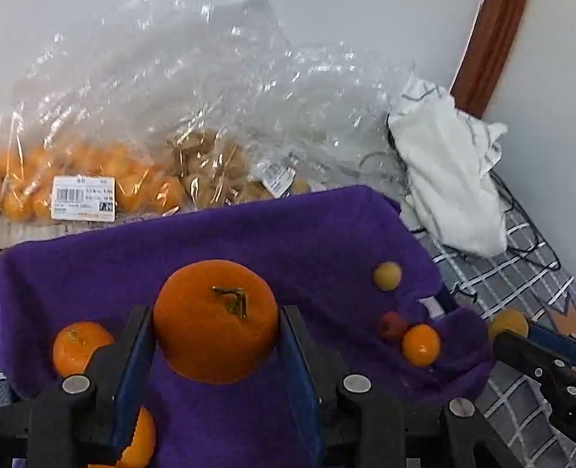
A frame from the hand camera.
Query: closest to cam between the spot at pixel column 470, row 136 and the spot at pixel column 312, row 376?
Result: spot at pixel column 312, row 376
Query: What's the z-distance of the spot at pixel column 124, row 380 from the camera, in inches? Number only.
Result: 2.9
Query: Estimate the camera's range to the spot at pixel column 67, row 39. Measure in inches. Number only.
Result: 8.8
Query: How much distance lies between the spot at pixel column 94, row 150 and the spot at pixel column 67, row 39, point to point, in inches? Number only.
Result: 4.1
